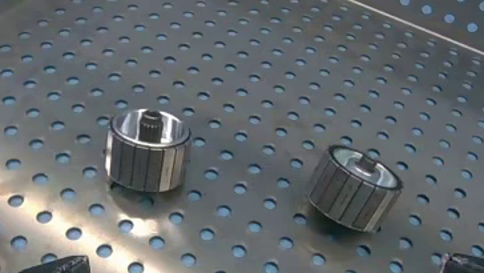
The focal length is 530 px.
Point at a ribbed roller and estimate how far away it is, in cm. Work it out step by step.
Pixel: (353, 187)
Edge pixels: (316, 168), (388, 209)
Span in the image = √((388 − 316)² + (209 − 168)²) = 83 px
Real span ≈ 3.9 cm
Depth = focal length × real span / span in the image = 530 × 3.9 / 83 = 24.9 cm
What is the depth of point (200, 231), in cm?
25.5
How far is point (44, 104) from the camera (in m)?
0.294
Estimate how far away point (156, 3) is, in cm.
38.1
